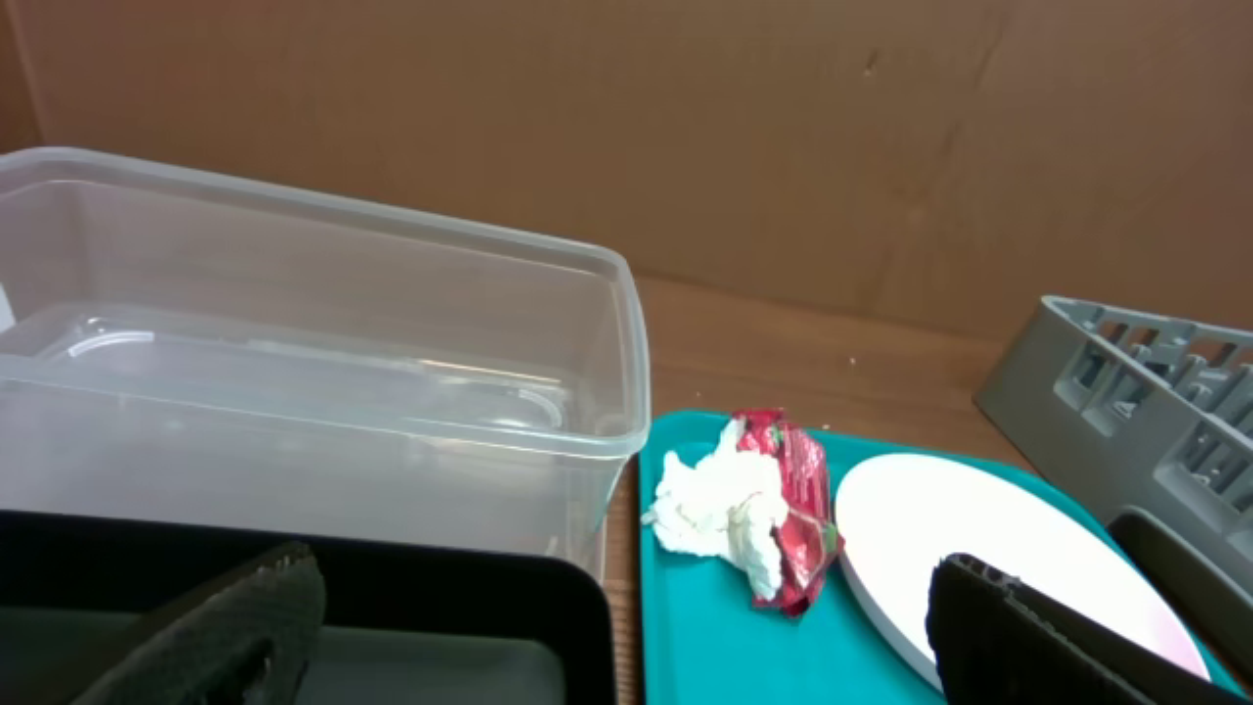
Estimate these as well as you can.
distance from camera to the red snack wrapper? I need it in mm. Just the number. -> 319
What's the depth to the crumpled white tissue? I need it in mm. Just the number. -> 328
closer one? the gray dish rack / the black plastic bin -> black plastic bin
